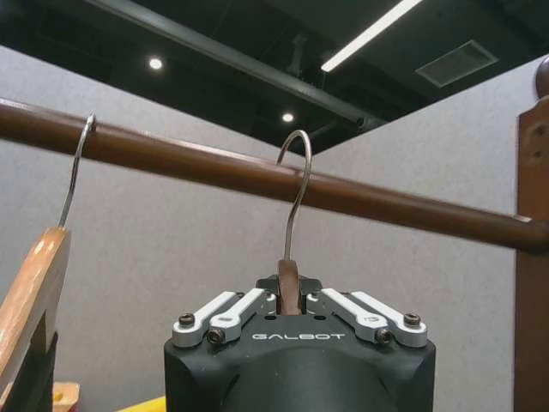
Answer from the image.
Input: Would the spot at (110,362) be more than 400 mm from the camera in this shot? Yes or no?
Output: Yes.
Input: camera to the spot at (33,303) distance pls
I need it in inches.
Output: 5.6
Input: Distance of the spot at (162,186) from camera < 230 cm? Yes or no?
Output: Yes.
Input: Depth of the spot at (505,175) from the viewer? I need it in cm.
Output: 62.9
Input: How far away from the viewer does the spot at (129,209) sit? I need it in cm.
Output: 94.0
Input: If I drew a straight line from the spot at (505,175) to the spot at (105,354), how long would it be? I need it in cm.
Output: 101.9
